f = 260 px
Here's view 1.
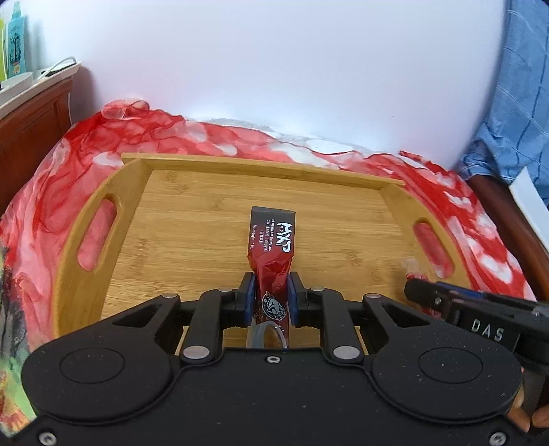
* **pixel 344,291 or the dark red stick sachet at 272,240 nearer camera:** The dark red stick sachet at 272,240
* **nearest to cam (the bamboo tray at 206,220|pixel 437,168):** The bamboo tray at 206,220
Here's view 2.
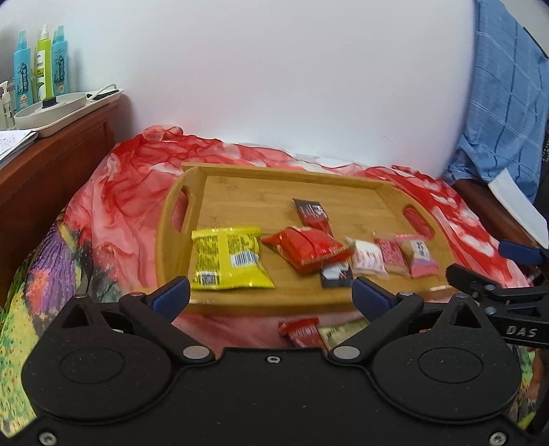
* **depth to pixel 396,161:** 69.3 cm
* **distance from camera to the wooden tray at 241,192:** 37.5 cm
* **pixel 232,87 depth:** 55.5 cm
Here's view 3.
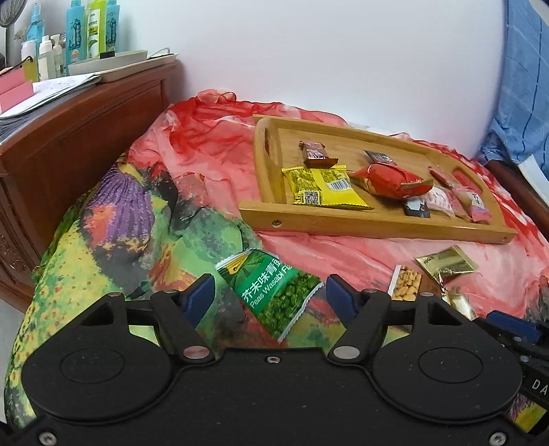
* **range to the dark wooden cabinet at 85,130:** 26.1 cm
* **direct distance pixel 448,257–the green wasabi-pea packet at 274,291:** 18.7 cm
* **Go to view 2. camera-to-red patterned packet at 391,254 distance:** 29.8 cm
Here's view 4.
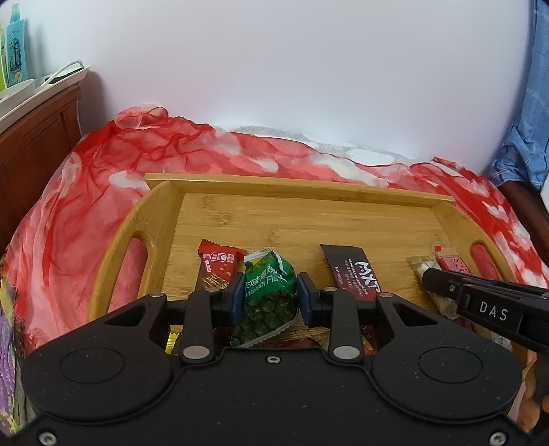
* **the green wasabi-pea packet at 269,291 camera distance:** 12.9 cm
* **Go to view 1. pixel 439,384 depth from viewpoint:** 4.0 cm
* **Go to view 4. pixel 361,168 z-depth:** 36.6 cm
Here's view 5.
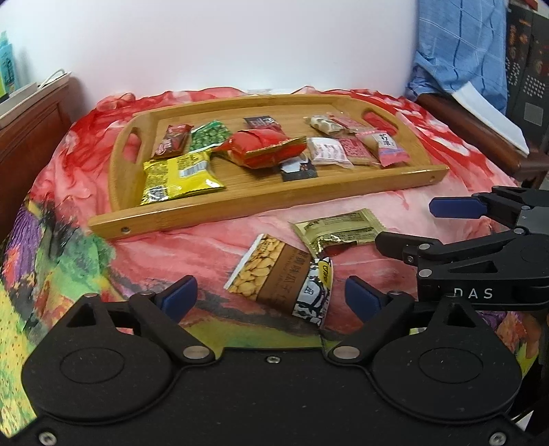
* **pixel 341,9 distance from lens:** 49.2 cm
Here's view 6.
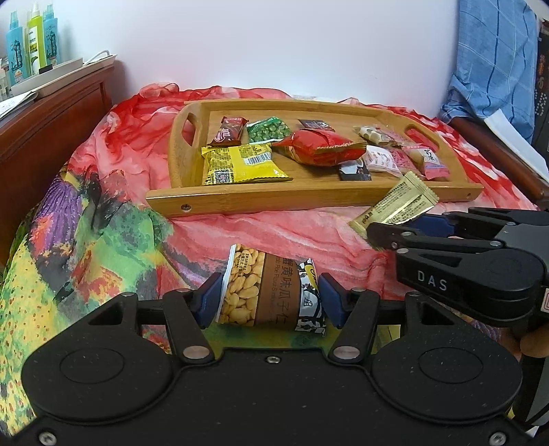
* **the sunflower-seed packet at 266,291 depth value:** 14.2 cm
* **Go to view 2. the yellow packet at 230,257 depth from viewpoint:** 24.3 cm
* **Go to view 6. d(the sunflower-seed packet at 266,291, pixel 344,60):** 65.9 cm
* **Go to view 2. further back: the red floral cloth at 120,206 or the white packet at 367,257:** The red floral cloth
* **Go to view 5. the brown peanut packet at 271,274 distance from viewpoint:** 17.2 cm
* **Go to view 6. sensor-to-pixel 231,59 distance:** 54.9 cm
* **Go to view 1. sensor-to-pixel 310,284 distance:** 21.0 cm
